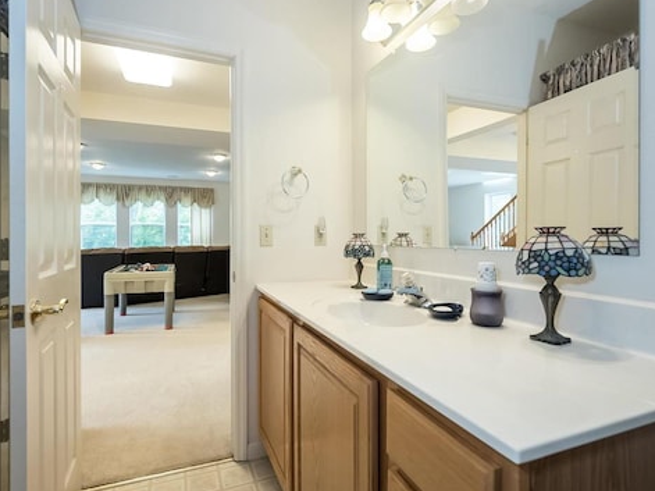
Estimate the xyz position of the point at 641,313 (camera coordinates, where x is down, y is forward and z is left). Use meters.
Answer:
(0.15, 0.82, -0.69)

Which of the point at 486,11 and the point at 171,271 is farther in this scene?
the point at 171,271

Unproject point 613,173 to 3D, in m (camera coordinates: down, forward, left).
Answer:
(-0.18, 0.89, -0.70)

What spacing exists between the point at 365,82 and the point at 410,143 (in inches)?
19.0

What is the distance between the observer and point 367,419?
0.80 m

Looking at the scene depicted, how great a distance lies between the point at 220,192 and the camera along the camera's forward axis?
8.86m

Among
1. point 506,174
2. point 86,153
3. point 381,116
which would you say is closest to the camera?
point 506,174

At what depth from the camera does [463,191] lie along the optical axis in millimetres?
1371

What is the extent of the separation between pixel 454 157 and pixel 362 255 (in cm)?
58

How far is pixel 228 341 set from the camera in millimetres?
3670

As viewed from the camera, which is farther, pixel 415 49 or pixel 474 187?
pixel 415 49

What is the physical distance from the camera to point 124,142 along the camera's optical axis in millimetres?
4373

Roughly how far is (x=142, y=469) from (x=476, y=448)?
1777mm

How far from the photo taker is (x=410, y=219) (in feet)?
5.44

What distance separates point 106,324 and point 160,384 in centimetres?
174

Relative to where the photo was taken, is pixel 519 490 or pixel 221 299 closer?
pixel 519 490

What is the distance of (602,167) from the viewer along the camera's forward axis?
0.91 metres

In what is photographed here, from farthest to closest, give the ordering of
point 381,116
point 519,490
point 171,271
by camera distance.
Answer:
point 171,271 > point 381,116 > point 519,490

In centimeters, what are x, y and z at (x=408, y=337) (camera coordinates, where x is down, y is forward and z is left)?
(23, 92, -20)

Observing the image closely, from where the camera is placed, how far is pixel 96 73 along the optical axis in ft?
9.19

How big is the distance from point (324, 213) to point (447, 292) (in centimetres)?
82

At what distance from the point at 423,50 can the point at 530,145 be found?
719 millimetres

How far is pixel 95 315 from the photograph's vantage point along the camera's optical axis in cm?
465
